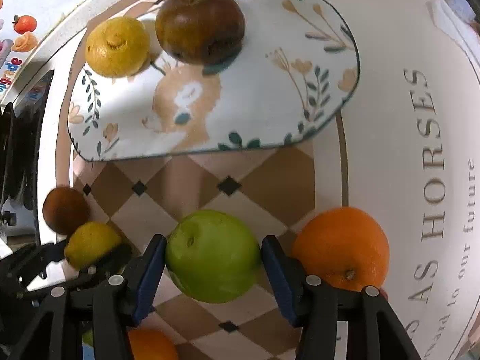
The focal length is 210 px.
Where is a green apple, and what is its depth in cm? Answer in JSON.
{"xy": [212, 251], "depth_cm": 9.2}
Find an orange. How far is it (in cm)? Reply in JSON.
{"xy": [342, 246], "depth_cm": 8.7}
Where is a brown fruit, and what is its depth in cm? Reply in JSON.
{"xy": [200, 24], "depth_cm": 10.5}
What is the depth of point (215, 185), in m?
0.157
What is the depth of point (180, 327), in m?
0.167
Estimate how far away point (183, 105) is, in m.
0.160
